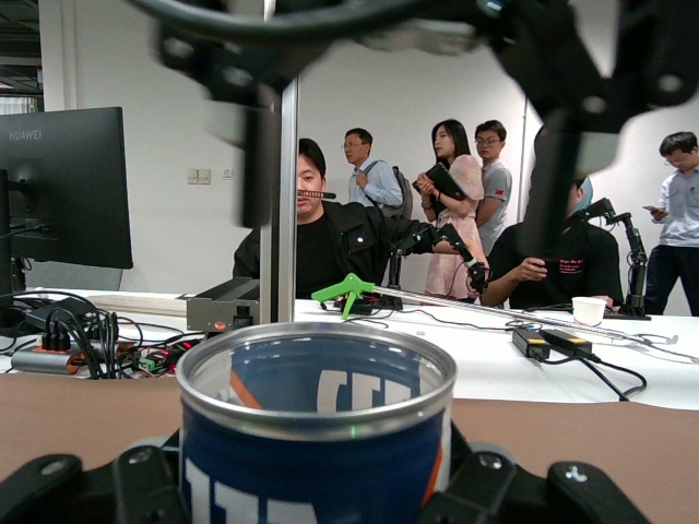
> Please compute the straight-line distance between point column 624, row 87 and the can at column 317, row 447.
(a) 8.3 cm
(b) 18.1 cm
(c) 39.5 cm
b
> Estimate depth: the can at column 317, row 447.
(a) 15.8 cm
(b) 4.3 cm
(c) 8.2 cm
(d) 30.4 cm
c
> How far off is point column 395, row 372 from whoever took this picture?
(a) 14.0 cm
(b) 26.5 cm
(c) 7.4 cm
a
> point column 48, row 139 or point column 624, row 87 nearer to camera
(a) point column 48, row 139
(b) point column 624, row 87
b
> Find the distance between point column 116, row 402 and the camera.
(a) 19.5 cm
(b) 32.4 cm
(c) 53.9 cm
(d) 89.7 cm
c
